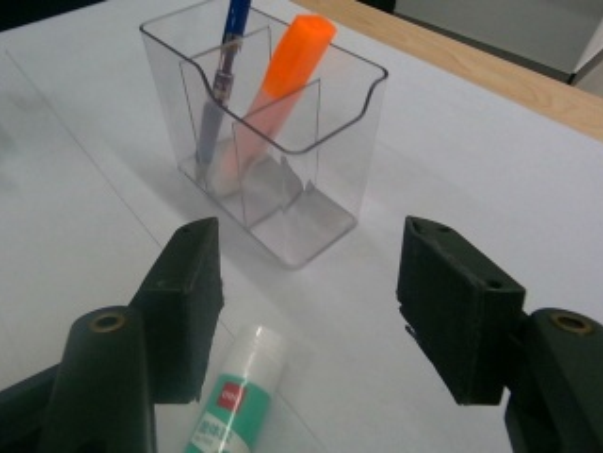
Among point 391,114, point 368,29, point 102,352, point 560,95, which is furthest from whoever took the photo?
point 368,29

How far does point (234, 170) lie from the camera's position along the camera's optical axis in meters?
0.215

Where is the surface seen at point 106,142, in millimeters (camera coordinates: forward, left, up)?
(309, 152, 65)

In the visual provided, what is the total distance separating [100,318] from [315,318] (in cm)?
16.1

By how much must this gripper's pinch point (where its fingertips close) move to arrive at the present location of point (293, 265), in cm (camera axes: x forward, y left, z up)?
(12.2, 0.6, -1.6)

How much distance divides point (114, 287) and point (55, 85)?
241mm

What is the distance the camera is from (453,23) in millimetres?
1639

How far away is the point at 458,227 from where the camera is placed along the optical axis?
260 mm

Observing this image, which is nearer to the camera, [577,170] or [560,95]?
[577,170]

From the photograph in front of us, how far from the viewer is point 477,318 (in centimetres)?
7.3

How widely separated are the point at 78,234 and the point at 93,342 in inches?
8.62

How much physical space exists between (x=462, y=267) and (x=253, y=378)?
4.71 inches

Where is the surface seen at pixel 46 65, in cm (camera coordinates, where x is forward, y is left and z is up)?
(38.1, 24.9, 15.8)

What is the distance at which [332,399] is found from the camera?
0.191m

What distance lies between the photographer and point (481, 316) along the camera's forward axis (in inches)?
2.86

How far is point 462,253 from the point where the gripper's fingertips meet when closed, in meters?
0.042

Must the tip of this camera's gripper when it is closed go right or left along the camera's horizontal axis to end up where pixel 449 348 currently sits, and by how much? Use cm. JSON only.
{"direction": "right", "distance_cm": 2.7}

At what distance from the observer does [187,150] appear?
256 mm

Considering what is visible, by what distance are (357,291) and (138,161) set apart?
0.185 m

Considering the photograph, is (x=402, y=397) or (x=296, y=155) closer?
(x=296, y=155)

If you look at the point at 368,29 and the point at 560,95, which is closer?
the point at 560,95

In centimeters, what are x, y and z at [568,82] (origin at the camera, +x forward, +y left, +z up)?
(147.2, -92.1, 50.0)

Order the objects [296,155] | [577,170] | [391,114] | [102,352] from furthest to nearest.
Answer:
[391,114] → [577,170] → [296,155] → [102,352]

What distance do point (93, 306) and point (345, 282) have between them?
140 mm

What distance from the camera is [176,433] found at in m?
0.179

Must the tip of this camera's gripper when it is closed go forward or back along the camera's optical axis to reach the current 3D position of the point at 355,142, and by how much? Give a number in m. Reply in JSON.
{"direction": "forward", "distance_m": 0.083}

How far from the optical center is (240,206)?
0.777 feet
